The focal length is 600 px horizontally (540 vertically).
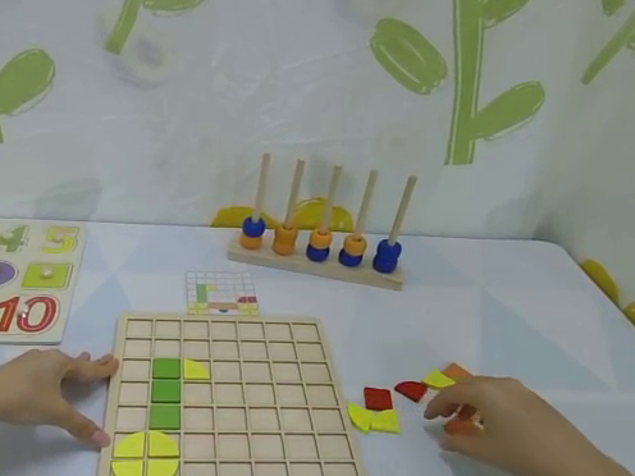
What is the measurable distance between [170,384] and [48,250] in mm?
259

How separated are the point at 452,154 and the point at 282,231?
0.262 meters

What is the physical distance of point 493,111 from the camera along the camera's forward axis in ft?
2.634

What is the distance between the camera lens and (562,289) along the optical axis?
0.806 meters

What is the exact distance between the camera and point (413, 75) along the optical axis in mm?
751

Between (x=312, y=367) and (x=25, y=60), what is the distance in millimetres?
492

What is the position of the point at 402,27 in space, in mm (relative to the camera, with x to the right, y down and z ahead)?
(99, -277, 718)

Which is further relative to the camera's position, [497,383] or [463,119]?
[463,119]

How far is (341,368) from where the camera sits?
24.55 inches

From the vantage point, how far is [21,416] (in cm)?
43.0

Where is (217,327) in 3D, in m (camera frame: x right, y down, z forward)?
(-0.107, 0.107, 0.639)

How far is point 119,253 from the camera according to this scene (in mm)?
709

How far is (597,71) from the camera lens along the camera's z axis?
0.817 metres

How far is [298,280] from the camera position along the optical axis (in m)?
0.733

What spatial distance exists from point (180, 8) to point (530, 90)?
1.486 ft

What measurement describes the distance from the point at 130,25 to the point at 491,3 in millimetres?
417

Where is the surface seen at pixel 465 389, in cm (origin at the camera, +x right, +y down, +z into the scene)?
(11.9, 13.8, 53.1)

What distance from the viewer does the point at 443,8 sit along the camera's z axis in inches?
28.02

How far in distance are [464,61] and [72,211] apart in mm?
542
